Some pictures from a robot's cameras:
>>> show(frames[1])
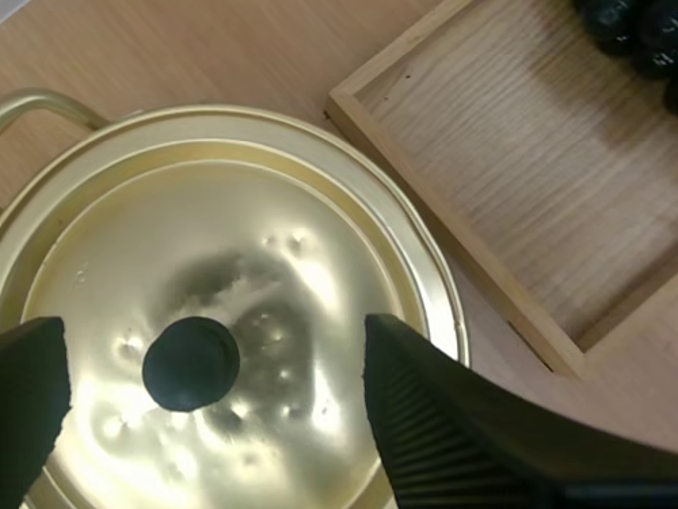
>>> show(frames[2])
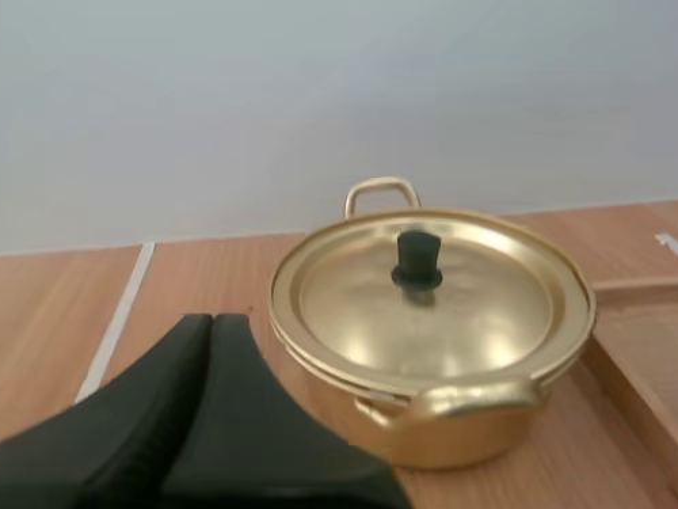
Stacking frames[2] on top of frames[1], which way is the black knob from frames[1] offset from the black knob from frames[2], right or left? left
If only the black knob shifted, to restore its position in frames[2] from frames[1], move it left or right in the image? right
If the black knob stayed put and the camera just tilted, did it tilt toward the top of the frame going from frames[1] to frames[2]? no
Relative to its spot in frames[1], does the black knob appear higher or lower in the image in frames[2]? higher
